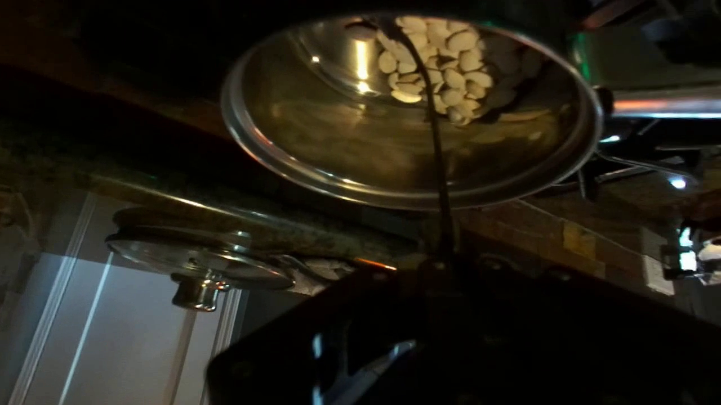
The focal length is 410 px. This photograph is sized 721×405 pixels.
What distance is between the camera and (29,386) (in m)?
1.50

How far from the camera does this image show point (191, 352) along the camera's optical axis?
5.971 feet

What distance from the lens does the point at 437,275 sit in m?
0.12

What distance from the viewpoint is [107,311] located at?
1.70 meters

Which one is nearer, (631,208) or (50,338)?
(631,208)

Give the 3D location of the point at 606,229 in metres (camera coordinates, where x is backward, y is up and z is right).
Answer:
(-0.739, -0.046, 0.433)

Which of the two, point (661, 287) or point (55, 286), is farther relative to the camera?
point (55, 286)

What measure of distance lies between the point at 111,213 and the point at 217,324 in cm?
171.9

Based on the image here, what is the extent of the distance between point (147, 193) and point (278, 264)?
5.29 inches

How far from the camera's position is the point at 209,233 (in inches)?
13.74

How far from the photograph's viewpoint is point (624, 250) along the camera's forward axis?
792 millimetres

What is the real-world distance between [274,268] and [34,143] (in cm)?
20.3

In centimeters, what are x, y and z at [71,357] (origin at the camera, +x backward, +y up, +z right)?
(-158.7, -58.9, -112.1)

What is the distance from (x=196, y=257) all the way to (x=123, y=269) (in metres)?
1.67

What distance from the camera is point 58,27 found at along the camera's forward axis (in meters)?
0.33

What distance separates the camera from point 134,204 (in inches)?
12.19

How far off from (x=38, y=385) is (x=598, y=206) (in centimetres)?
189.1

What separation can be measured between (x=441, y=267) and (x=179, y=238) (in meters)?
0.29

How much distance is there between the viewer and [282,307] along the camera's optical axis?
2178 millimetres

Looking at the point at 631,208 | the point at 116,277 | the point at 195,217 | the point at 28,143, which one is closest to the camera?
the point at 28,143

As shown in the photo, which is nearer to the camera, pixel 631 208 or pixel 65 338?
pixel 631 208

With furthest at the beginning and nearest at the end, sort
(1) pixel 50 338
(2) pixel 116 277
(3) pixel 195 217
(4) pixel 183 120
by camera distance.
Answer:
(2) pixel 116 277 → (1) pixel 50 338 → (4) pixel 183 120 → (3) pixel 195 217

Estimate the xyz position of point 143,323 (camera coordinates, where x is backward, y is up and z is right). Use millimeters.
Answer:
(-1759, -507, -934)
